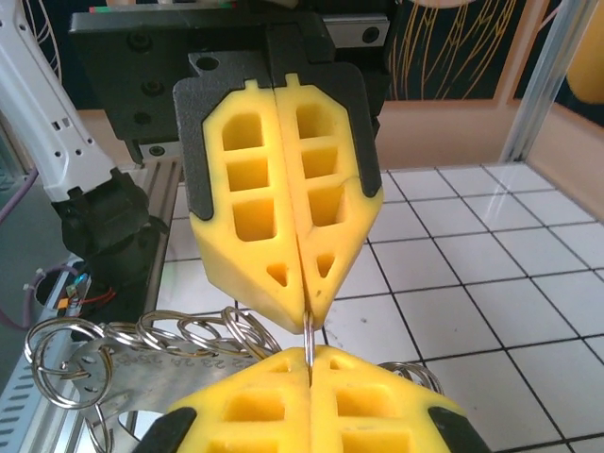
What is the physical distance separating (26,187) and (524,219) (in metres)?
0.70

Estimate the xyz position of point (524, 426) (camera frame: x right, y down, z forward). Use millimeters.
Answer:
(215, 189, 357)

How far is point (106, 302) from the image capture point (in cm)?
45.1

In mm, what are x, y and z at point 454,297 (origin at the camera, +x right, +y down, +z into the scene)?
(199, 88, 483)

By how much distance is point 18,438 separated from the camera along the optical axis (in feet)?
1.11

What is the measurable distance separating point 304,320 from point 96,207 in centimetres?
37.1

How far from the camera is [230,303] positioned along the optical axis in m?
0.47

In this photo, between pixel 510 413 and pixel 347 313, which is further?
pixel 347 313

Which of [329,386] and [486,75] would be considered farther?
[486,75]

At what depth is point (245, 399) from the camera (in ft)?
0.23

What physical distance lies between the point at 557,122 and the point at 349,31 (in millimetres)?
795

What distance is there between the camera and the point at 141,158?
146 mm

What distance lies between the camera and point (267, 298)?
0.09 metres

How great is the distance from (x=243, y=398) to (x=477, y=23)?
0.79 metres

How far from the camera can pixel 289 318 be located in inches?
3.69

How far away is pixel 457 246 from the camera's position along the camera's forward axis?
561 mm

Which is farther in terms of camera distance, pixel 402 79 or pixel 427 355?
pixel 402 79

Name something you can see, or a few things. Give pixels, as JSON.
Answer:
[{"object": "flat stamped metal plate", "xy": [113, 379]}]
